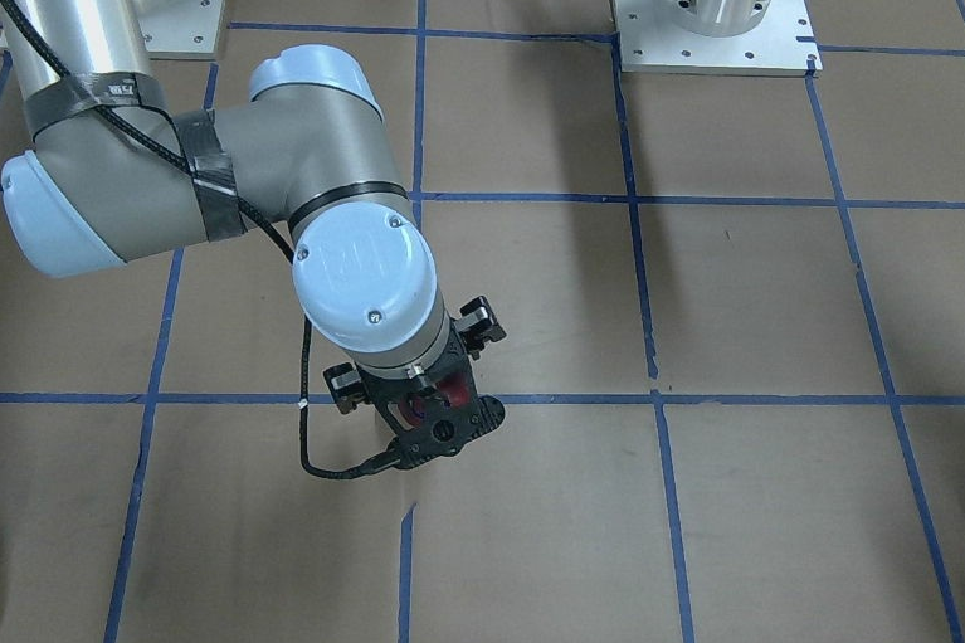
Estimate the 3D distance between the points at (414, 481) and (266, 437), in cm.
14.8
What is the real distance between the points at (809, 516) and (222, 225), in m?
0.602
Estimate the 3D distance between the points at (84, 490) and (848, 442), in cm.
72.1
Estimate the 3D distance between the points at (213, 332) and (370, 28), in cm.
44.1
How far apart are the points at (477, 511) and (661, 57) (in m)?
0.604
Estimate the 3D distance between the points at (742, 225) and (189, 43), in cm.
68.4
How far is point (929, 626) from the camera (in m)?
0.770
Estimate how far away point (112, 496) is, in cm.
79.5
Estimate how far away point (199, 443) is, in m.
0.826
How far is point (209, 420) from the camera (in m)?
0.832
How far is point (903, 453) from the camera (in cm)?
84.3
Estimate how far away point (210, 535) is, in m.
0.781
